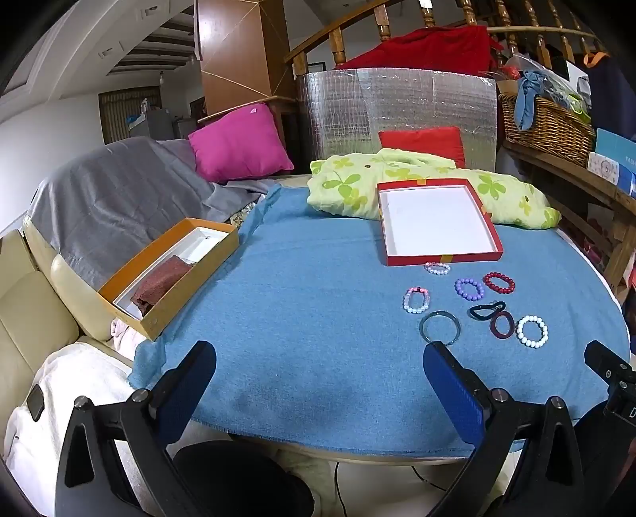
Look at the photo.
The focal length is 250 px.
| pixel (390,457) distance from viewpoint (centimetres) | 23 |
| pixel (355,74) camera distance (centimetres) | 89 |
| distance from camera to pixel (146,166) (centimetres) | 65 |
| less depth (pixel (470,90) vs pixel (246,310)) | pixel (246,310) |
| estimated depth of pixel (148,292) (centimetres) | 41 |
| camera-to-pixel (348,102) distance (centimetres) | 100 |
